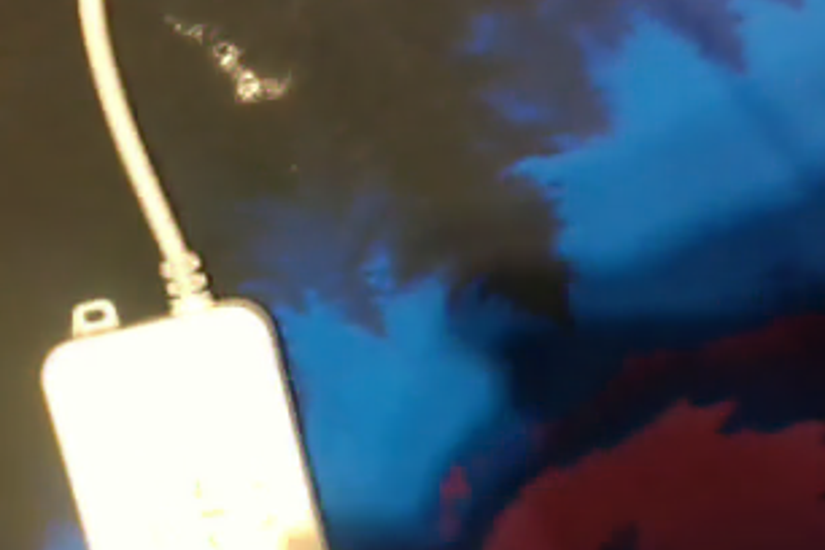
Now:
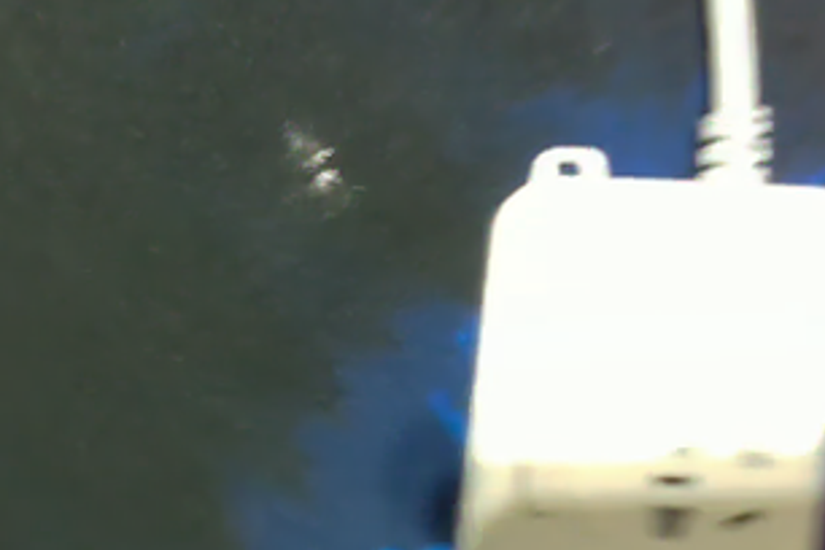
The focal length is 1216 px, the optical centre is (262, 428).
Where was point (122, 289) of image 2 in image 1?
out of view
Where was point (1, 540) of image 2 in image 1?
out of view
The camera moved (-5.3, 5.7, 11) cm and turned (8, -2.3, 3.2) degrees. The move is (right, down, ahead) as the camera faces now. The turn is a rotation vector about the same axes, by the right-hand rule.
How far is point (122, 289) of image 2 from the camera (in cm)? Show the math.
In image 1: out of view, so can't triangulate
Estimated depth ≈ 29.0 cm
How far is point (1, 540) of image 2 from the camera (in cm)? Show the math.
In image 1: out of view, so can't triangulate
Estimated depth ≈ 30.0 cm
